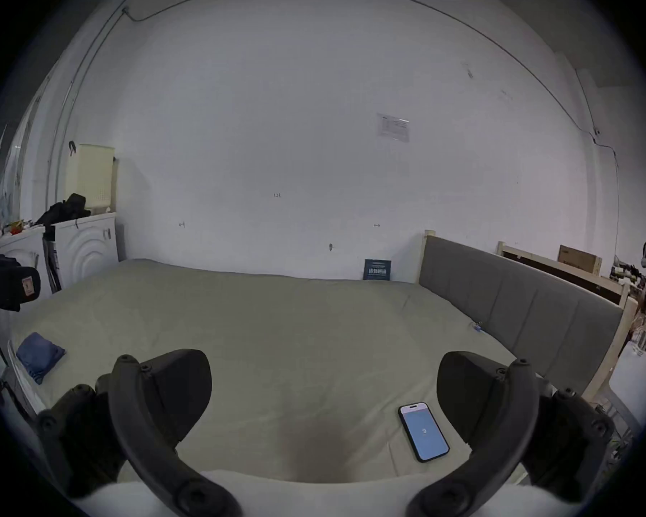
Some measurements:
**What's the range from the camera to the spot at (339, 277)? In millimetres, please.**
1262 millimetres or so.

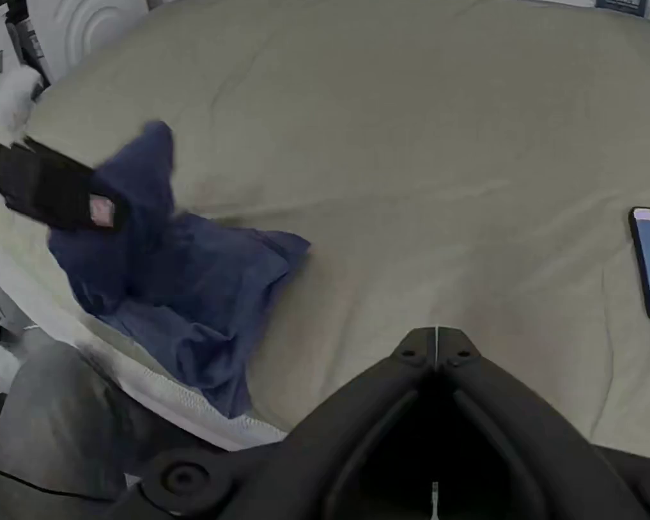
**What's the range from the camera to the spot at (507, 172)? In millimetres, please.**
384 millimetres or so.

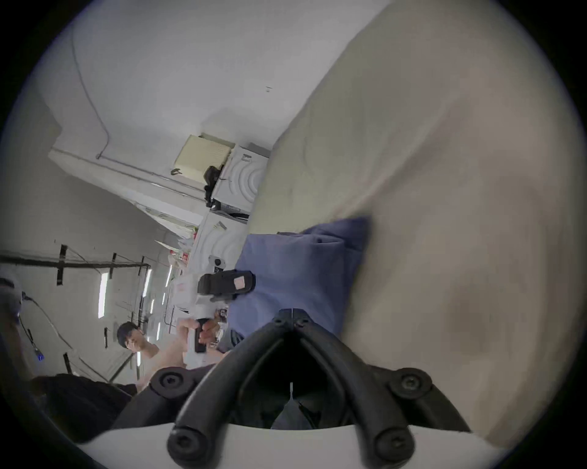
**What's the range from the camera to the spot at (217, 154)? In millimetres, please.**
1401 millimetres or so.

